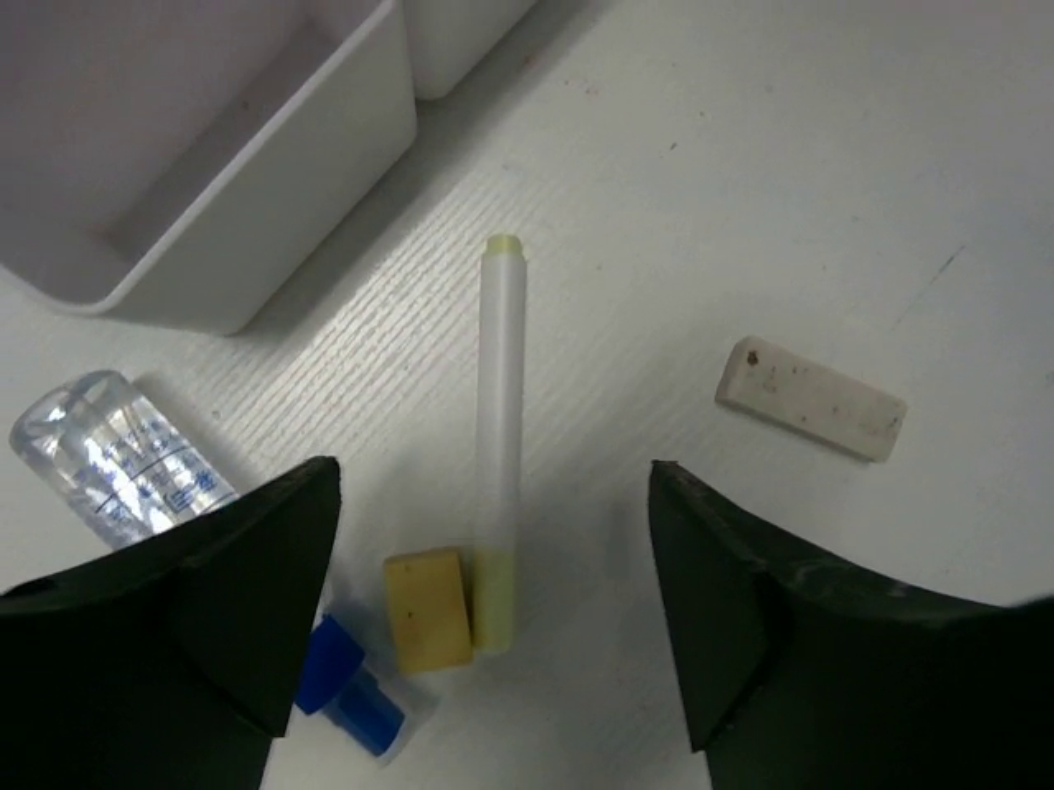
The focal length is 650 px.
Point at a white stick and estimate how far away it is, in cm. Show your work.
Pixel: (503, 272)
Edge pixels: (493, 652), (504, 236)
Apparent size = sqrt((504 - 493)^2 + (652 - 236)^2) = 416 px
Actual size: about 12.3 cm
Depth = focal length * actual size / apparent size = 650 * 12.3 / 416 = 19.2 cm
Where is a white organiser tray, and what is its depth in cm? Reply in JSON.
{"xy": [188, 140], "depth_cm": 18.4}
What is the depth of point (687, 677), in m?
0.115
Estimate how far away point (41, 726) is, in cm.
6.1
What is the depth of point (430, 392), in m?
0.196
